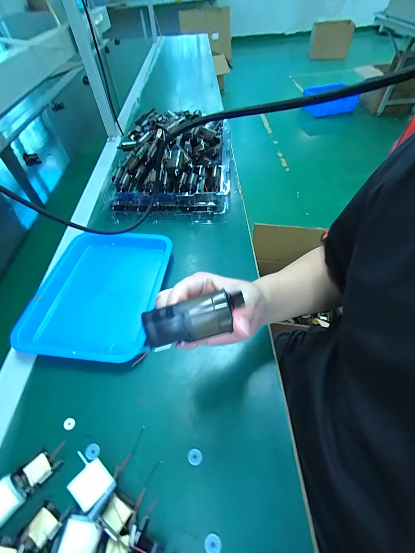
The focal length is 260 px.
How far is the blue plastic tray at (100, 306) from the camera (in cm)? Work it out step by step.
Endpoints: (11, 346), (170, 240)
Real size ≈ 36.1 cm
Apparent size = √((170 - 11)² + (346 - 240)²) = 191 px
Depth = focal length × real size / apparent size = 260 × 36.1 / 191 = 49.1 cm
